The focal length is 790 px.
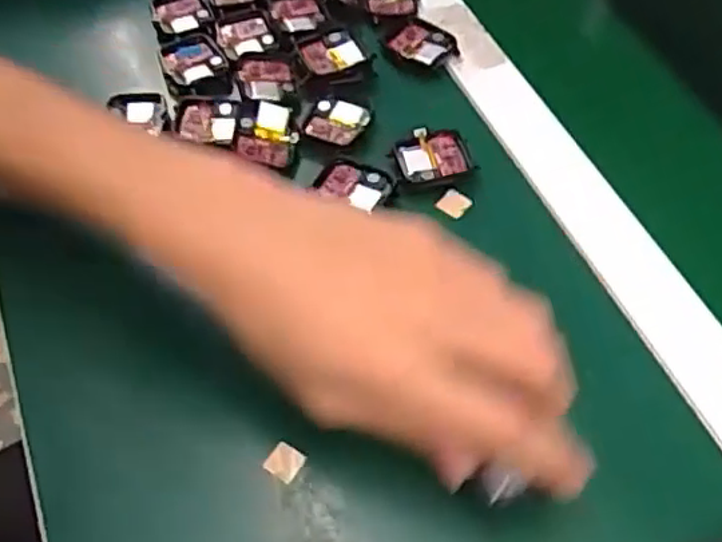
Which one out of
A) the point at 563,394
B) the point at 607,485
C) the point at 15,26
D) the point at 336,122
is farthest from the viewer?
the point at 15,26

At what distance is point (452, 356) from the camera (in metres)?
0.299

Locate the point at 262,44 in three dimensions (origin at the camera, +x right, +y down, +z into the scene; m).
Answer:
(-0.065, -0.149, 0.519)

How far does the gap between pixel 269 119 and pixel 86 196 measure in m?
0.157

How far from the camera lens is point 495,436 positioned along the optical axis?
0.996 ft

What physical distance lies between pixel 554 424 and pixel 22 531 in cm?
39.2

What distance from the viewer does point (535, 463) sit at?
309mm

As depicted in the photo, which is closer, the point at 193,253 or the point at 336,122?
the point at 193,253

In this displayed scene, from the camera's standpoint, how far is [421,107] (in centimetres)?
47.9

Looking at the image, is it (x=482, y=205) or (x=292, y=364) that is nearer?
(x=292, y=364)

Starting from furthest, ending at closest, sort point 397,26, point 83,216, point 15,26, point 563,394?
point 15,26
point 397,26
point 83,216
point 563,394

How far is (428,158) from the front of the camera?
459 mm

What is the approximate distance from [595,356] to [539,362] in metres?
0.123

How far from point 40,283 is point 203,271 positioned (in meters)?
0.159

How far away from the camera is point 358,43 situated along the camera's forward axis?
19.88 inches

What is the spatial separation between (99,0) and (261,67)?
183mm

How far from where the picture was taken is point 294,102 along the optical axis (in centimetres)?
48.4

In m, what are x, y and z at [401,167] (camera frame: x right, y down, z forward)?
(0.024, -0.060, 0.457)

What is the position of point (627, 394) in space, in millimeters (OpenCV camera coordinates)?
(136, 63, 404)

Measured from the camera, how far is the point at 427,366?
0.299 metres

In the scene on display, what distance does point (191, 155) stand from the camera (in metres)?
0.348

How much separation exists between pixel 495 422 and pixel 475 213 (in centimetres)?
17.3

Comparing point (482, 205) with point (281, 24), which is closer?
point (482, 205)
